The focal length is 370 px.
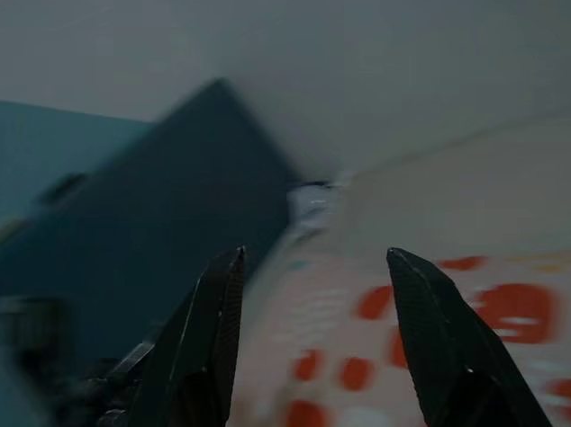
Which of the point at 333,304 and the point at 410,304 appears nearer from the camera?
the point at 410,304

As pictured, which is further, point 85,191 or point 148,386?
point 85,191

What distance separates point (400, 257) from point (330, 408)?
0.344 m

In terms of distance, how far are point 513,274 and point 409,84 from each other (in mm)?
644

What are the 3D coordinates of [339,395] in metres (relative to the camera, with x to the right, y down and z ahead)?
(0.058, 0.194, 0.391)

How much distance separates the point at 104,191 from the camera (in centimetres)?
88.5

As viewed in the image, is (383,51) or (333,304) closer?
(333,304)

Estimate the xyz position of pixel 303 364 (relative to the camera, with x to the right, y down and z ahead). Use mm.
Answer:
(23, 195, 472)

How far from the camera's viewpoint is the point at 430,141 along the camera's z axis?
95.5cm

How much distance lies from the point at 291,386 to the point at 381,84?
2.431 ft

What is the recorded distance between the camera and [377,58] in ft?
2.873

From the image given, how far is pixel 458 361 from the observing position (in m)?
0.069

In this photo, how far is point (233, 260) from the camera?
3.86 inches

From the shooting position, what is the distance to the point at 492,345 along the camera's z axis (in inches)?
2.86

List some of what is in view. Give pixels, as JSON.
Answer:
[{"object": "pillow", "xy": [376, 350]}]

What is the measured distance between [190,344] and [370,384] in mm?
351

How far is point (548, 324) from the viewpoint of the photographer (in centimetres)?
29.8

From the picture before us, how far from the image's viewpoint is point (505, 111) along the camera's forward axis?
0.845m
